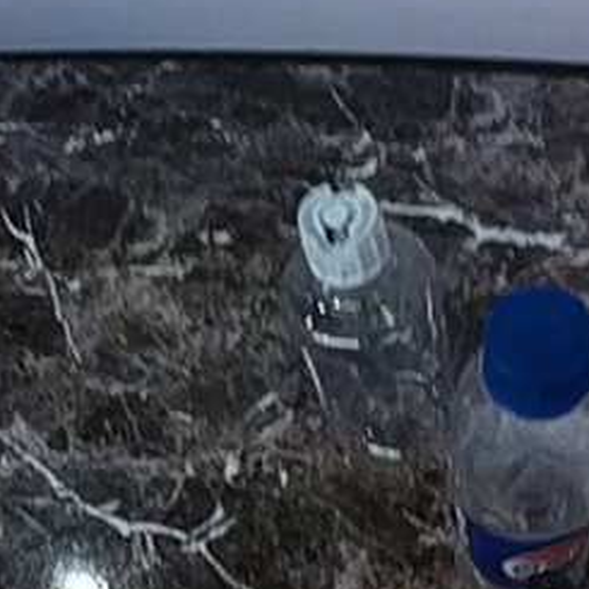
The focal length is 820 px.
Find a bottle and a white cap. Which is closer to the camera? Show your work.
Bottle: pixel (539, 429), depth ≈ 21.1 cm
White cap: pixel (342, 224), depth ≈ 30.1 cm
Depths: 21.1 < 30.1
Closer to the camera: bottle
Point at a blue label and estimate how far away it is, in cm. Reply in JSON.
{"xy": [508, 561], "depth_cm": 27.4}
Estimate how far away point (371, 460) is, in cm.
42.9
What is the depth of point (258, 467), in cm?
44.3
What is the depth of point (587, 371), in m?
0.193
